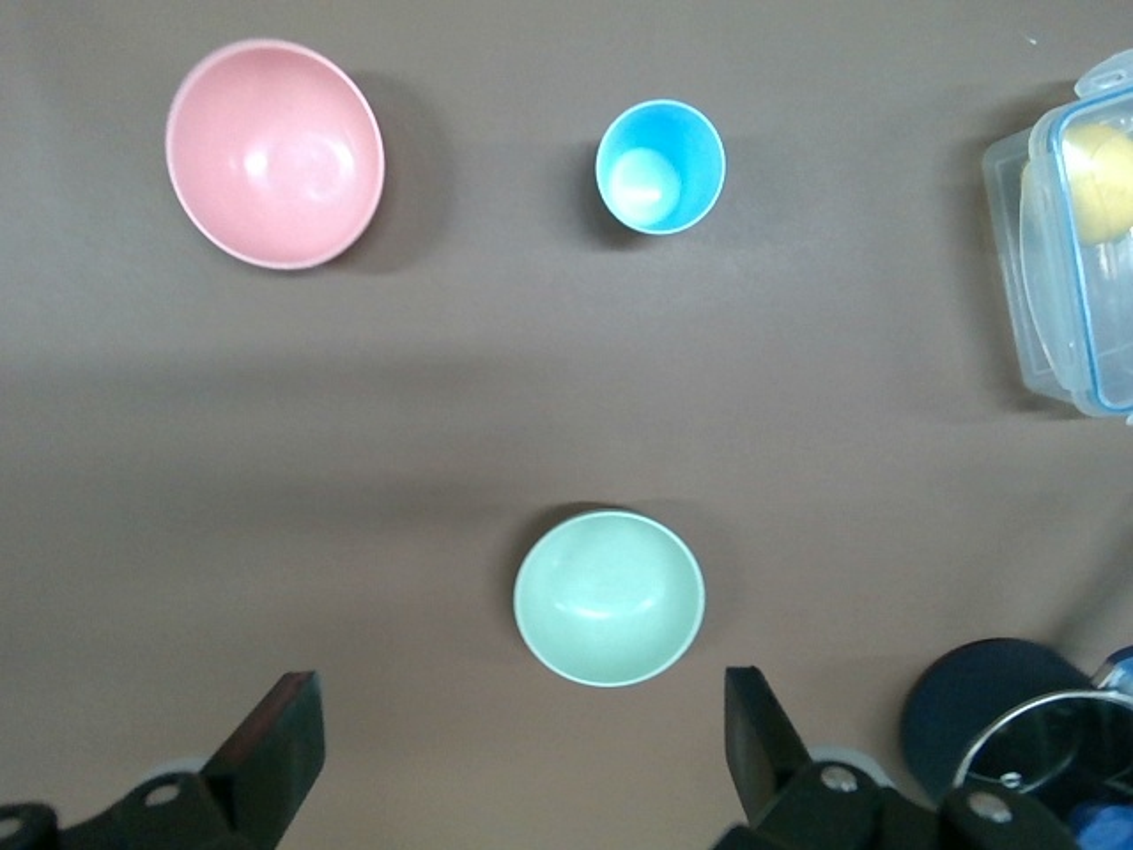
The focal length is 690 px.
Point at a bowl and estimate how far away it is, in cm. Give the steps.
Location: (273, 140)
Endpoints: (276, 41), (276, 268)
Size in pixels = 268 - 41 = 227 px
Actual size ≈ 14.0 cm
Distance = focal length · actual size / size in pixels = 690 · 14.0 / 227 = 42.6 cm
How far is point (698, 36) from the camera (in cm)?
46.5
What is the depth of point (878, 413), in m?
0.519
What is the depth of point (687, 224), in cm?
44.4
